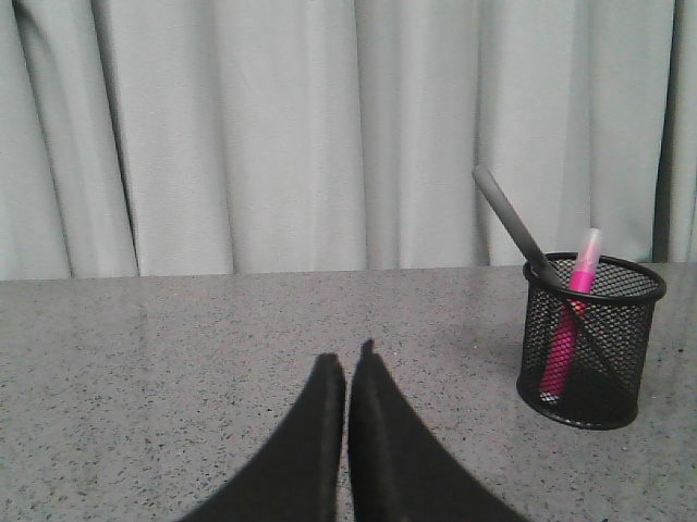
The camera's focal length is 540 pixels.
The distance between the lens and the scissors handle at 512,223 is 14 inches.
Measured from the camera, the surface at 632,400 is 14 inches away.
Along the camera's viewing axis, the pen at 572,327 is 14 inches out.
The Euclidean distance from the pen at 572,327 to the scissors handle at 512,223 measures 3 inches.
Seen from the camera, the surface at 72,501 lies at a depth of 12 inches.
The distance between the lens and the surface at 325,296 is 22 inches.
